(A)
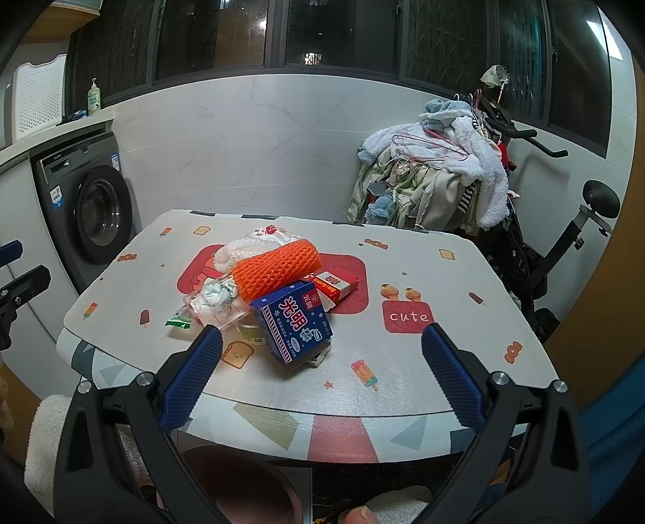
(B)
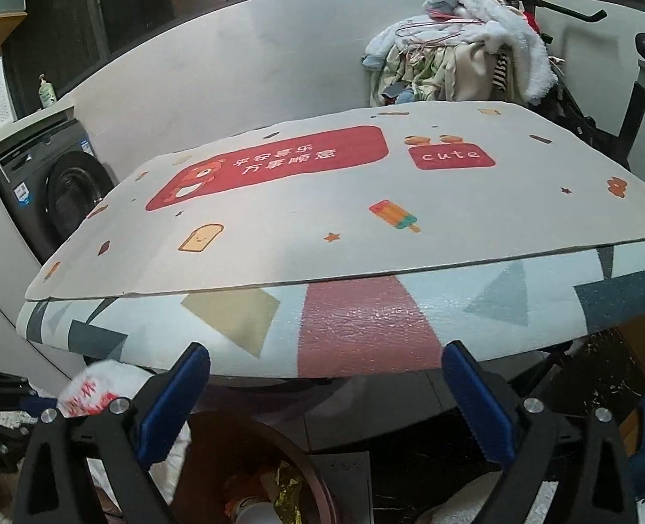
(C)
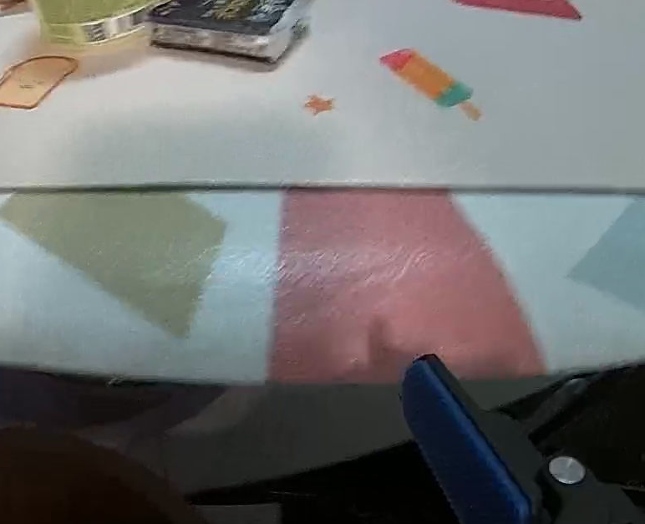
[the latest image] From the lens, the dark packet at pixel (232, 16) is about 213 millimeters away.
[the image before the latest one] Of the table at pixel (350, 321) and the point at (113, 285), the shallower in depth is the table at pixel (350, 321).
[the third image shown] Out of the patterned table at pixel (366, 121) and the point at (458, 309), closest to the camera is the point at (458, 309).
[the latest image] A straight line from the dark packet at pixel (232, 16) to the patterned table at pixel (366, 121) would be 82 millimeters long.
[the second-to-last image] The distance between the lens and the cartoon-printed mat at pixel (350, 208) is 252 millimeters.
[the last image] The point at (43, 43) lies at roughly 230 millimeters from the camera.
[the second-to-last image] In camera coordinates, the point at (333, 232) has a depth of 232 millimeters.
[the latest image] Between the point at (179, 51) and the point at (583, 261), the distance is 196 millimeters.
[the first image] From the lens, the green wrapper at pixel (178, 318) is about 343 millimeters away.
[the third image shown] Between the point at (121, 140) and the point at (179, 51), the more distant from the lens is the point at (179, 51).
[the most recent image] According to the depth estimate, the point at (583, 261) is 164 millimeters from the camera.
